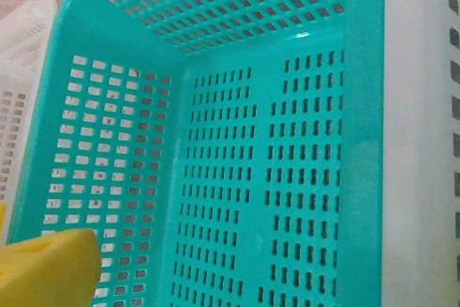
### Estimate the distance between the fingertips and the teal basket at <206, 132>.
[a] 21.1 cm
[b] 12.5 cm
[a]

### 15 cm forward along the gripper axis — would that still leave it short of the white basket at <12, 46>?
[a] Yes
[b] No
[a]

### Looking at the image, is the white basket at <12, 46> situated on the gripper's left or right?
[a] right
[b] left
[b]

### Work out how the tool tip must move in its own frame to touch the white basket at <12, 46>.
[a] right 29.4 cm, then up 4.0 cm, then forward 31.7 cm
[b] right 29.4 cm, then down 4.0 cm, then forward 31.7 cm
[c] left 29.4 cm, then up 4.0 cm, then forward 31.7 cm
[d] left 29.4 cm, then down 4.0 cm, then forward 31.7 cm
[d]

